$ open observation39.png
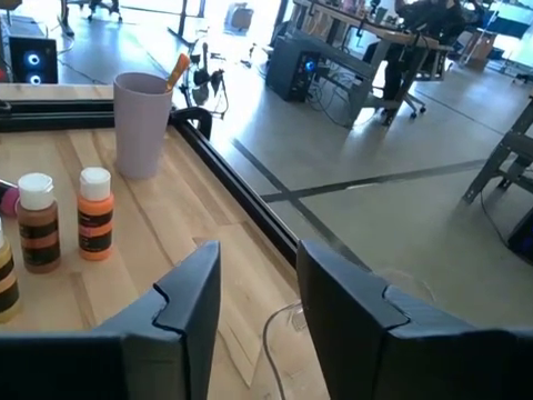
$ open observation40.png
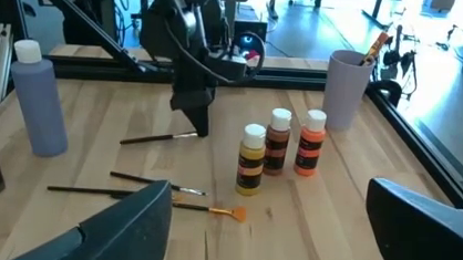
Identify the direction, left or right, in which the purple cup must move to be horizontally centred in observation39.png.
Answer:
right
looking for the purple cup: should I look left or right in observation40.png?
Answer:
right
